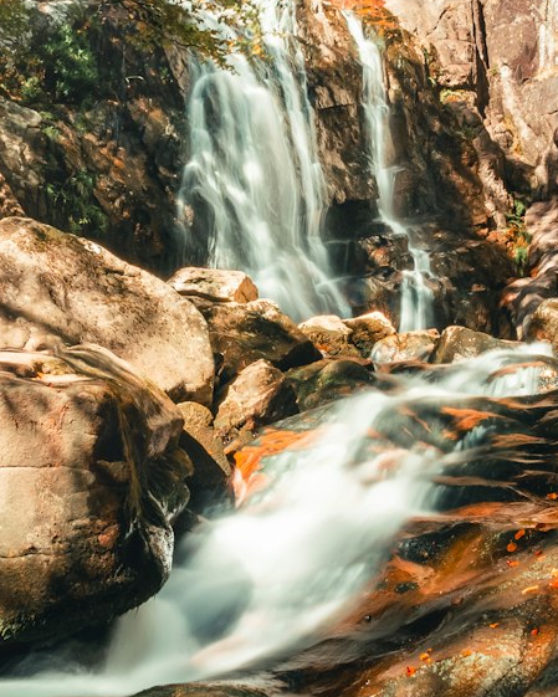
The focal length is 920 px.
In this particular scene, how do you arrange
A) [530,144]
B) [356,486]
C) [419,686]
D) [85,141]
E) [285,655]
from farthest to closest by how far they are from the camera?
[530,144] → [85,141] → [356,486] → [285,655] → [419,686]

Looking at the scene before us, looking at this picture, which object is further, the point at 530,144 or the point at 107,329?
the point at 530,144

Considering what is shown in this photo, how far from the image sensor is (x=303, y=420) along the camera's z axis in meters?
9.86

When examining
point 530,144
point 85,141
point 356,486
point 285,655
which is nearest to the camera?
point 285,655

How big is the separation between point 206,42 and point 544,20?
45.5 ft

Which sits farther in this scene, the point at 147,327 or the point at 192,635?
the point at 147,327

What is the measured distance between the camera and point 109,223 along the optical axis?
13593 mm

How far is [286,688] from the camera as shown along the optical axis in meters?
5.65

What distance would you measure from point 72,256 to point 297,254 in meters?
7.73

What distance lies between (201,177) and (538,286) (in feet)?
21.7

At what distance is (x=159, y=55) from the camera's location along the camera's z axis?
16.1 metres

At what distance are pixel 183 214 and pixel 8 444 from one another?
32.5ft

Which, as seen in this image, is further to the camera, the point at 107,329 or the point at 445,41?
the point at 445,41

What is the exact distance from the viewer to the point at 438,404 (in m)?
9.80

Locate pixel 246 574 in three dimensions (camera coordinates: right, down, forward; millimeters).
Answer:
(-286, 1941, 7789)

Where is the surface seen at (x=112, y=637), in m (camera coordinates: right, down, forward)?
(-1.21, 2.11, 6.50)

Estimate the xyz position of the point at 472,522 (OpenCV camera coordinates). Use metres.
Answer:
(1.44, 1.31, 7.00)

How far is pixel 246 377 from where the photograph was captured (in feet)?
34.4

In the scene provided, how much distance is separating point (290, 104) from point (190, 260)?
4684 millimetres

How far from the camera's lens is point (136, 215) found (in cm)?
1422

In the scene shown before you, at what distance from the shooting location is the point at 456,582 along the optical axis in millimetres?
6392

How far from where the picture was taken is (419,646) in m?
5.60

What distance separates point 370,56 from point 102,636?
1666 centimetres
